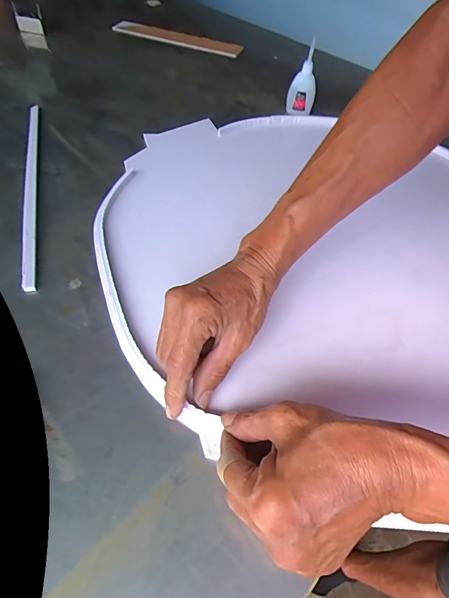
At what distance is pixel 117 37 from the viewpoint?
2.623 feet

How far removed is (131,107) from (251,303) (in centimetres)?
53.0

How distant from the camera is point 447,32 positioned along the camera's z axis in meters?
0.245

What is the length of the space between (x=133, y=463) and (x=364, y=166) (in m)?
0.297

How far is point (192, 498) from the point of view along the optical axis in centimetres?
25.8

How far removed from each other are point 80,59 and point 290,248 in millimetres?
704

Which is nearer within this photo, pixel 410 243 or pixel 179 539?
pixel 179 539

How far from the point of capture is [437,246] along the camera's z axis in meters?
0.436

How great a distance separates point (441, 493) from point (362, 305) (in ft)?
0.679

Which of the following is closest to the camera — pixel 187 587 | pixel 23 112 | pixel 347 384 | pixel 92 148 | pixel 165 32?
pixel 187 587

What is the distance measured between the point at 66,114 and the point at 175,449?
1.867 ft

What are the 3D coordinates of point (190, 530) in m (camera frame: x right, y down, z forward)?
(-0.024, 0.164, 0.246)

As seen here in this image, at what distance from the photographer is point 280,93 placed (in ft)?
2.108

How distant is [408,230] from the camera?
1.435 feet

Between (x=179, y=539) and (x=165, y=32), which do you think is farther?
(x=165, y=32)

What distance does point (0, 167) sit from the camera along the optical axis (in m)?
0.486

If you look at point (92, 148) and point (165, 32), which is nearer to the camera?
point (92, 148)

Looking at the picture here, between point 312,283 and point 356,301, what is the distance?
5.0 cm

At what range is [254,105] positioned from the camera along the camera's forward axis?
634mm

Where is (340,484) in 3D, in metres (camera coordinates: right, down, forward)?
(0.063, 0.101, 0.189)

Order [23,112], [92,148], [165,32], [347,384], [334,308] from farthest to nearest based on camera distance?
1. [165,32]
2. [23,112]
3. [92,148]
4. [334,308]
5. [347,384]

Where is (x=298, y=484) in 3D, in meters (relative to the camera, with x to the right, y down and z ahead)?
(0.040, 0.101, 0.189)

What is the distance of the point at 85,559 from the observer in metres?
0.233
